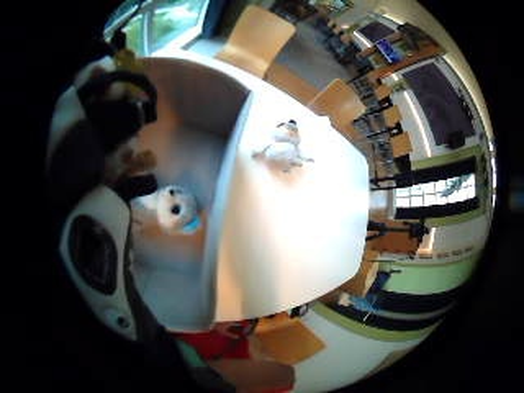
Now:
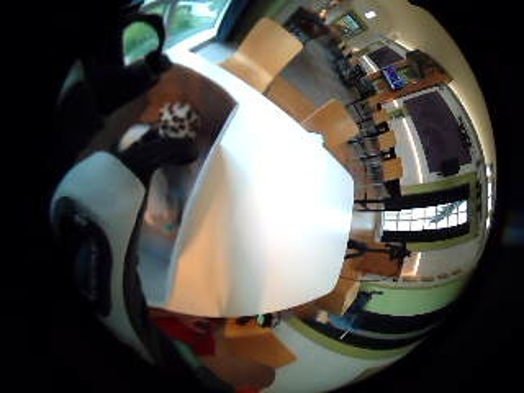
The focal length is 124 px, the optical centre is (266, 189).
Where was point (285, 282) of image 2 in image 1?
[314, 271]
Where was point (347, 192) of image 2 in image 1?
[364, 173]
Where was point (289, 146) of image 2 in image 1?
[303, 132]
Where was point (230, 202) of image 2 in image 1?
[253, 199]
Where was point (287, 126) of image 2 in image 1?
[298, 112]
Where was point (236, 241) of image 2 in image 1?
[265, 238]
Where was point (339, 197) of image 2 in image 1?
[359, 179]
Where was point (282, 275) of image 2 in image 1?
[311, 265]
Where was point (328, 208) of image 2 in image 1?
[348, 192]
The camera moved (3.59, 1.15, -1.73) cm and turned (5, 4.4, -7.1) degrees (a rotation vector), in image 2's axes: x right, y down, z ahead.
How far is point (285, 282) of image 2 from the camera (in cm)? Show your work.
In image 1: (314, 271)
Lens distortion: too large to triangulate
Estimated depth ≈ 36.8 cm
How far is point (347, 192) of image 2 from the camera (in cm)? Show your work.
In image 1: (364, 173)
Lens distortion: too large to triangulate
Estimated depth ≈ 67.2 cm
